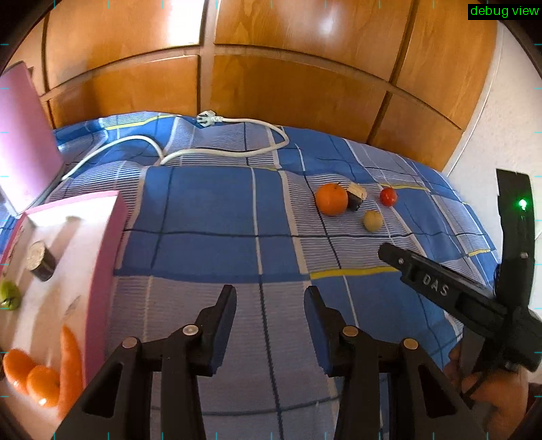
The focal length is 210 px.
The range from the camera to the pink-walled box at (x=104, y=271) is 12.5 centimeters.
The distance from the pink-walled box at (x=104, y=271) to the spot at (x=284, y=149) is 27.4 centimeters.
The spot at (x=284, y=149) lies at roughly 28.9 centimeters from the camera.
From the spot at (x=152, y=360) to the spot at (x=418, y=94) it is 61.4 centimeters.
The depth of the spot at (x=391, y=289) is 18.2 centimeters.
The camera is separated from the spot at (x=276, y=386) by 11.6 centimeters.
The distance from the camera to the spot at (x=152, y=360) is 6.3 centimeters.
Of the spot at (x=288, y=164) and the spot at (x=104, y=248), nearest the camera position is the spot at (x=104, y=248).
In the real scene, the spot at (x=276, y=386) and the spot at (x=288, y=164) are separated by 26.4 centimeters, point to point.
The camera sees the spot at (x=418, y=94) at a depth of 31.3 centimeters.
